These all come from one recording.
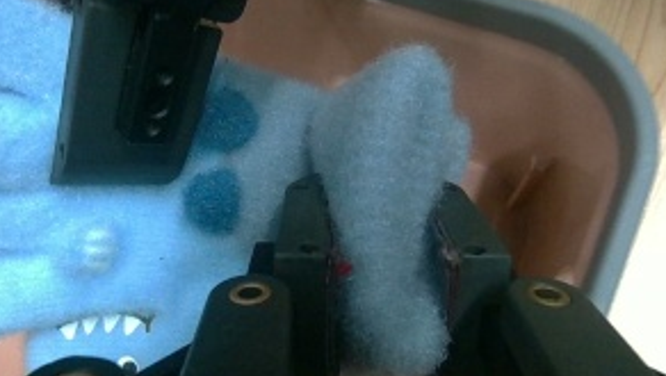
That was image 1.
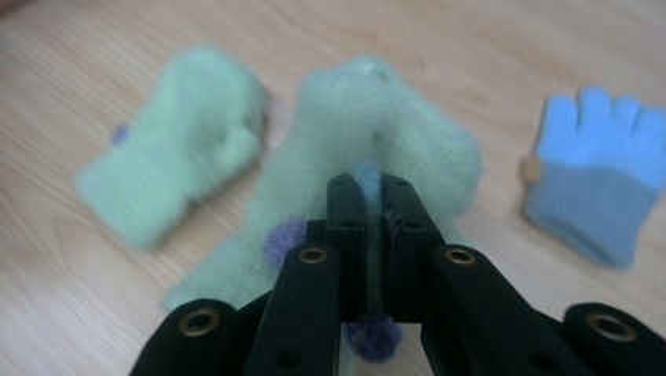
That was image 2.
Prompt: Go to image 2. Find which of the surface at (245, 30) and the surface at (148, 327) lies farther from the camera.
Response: The surface at (245, 30)

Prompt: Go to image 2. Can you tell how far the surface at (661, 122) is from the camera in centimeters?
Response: Roughly 22.1 cm

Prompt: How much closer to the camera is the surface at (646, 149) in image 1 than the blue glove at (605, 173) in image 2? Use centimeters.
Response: 9.1 cm

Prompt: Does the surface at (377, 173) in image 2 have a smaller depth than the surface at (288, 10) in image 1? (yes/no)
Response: Yes

